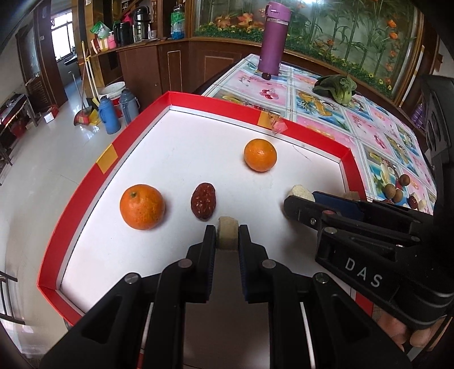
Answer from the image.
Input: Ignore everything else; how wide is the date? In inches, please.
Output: 0.8 inches
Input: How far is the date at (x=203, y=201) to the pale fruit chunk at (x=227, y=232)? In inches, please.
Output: 1.3 inches
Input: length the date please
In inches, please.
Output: 1.2 inches
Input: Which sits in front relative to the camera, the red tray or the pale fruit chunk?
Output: the pale fruit chunk
